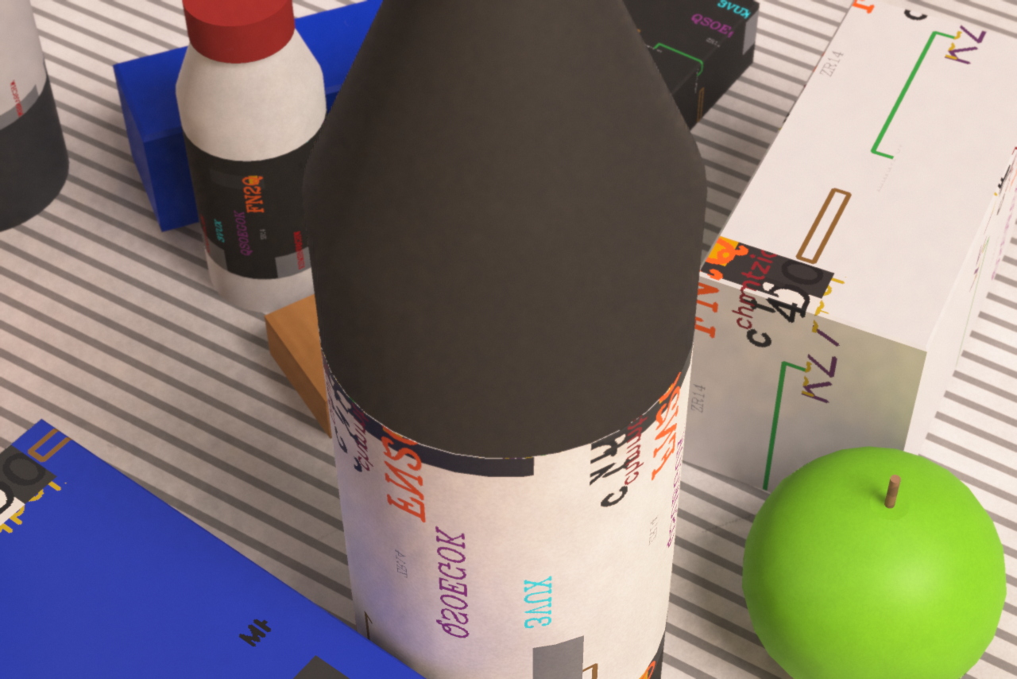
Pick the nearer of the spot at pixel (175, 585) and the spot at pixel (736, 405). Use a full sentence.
Out of the spot at pixel (175, 585) and the spot at pixel (736, 405), closest to the camera is the spot at pixel (175, 585).
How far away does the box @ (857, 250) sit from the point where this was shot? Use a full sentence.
Measured from the camera, the box @ (857, 250) is 49.0 cm away.
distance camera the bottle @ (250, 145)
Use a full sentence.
The scene depth at the bottle @ (250, 145) is 53.2 cm.
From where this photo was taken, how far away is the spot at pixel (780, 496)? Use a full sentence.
Measured from the camera, the spot at pixel (780, 496) is 47.3 cm away.
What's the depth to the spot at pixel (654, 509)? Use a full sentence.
Seen from the camera, the spot at pixel (654, 509) lies at a depth of 39.2 cm.
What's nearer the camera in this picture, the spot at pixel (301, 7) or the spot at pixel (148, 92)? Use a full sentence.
Of the spot at pixel (148, 92) and the spot at pixel (301, 7), the one nearer the lens is the spot at pixel (148, 92).
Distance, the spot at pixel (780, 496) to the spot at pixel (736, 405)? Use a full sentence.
The spot at pixel (736, 405) lies at a distance from the spot at pixel (780, 496) of about 4.7 cm.
